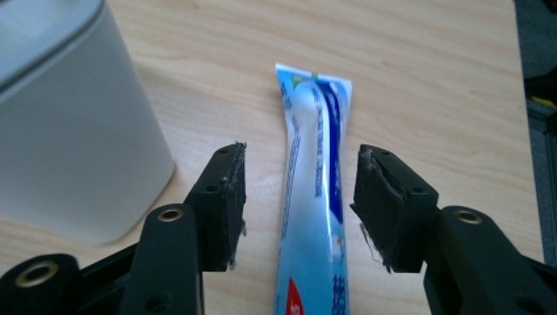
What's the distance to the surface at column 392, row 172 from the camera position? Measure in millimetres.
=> around 82 millimetres
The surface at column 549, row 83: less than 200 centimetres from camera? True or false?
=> true
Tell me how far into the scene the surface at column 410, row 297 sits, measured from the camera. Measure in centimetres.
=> around 15.8 centimetres
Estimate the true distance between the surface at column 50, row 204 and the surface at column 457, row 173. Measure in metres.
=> around 0.227 metres
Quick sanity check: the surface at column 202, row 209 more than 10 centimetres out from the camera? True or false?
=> false
